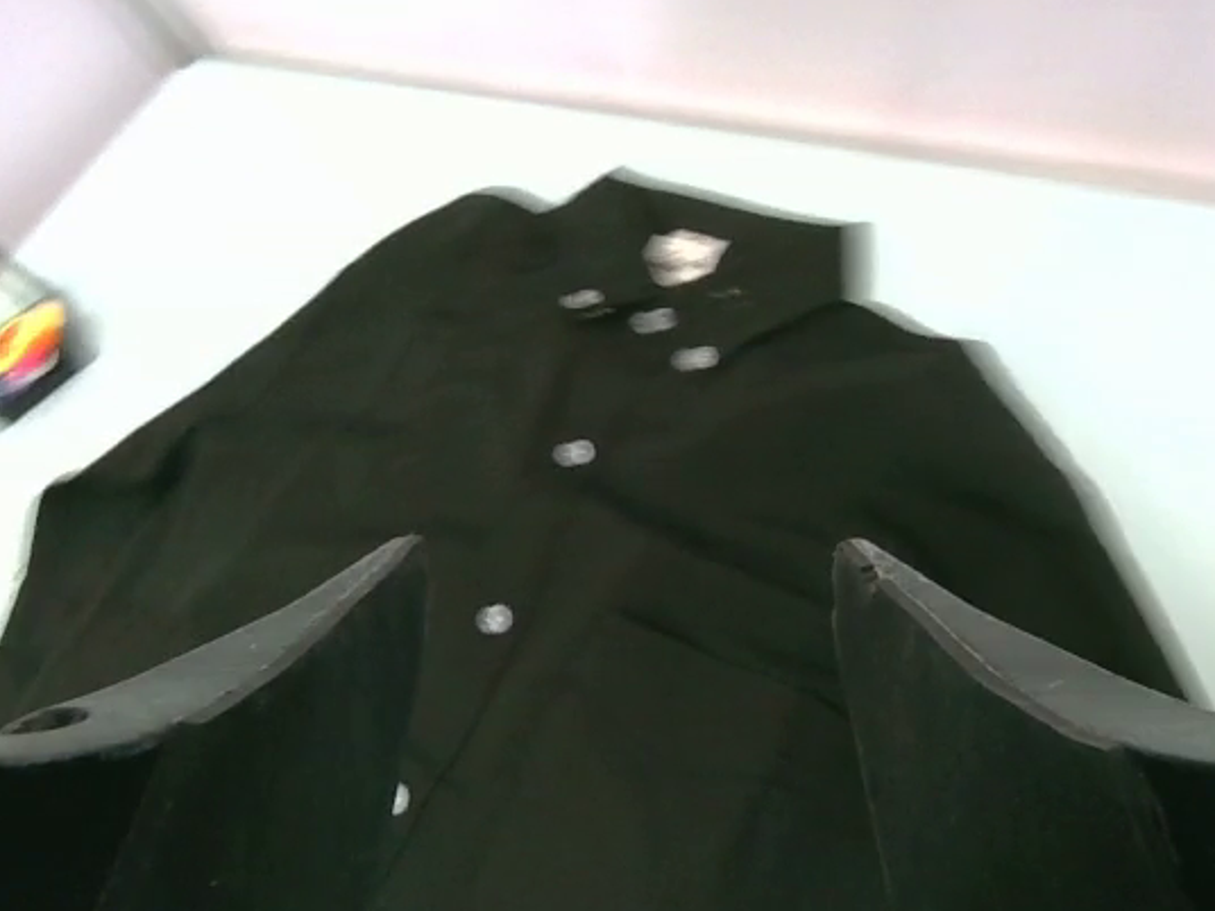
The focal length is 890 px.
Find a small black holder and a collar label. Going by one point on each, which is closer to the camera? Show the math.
Small black holder: at (28, 356), depth ≈ 53.6 cm
Collar label: at (683, 254), depth ≈ 44.9 cm
Comparison: 44.9 < 53.6
Closer: collar label
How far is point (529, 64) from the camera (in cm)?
57.1
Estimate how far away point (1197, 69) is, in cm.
37.4
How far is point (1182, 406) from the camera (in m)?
0.34
